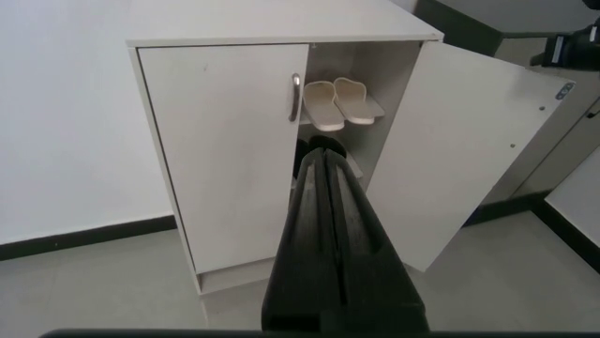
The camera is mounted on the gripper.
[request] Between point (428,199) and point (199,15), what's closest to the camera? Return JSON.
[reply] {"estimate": "point (199,15)"}
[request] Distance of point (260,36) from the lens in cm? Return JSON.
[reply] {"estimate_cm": 42.2}
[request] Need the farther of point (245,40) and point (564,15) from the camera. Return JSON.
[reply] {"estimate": "point (564,15)"}
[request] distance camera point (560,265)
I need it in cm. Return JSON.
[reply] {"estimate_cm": 112.0}
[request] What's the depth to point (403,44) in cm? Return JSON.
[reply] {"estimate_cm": 59.8}
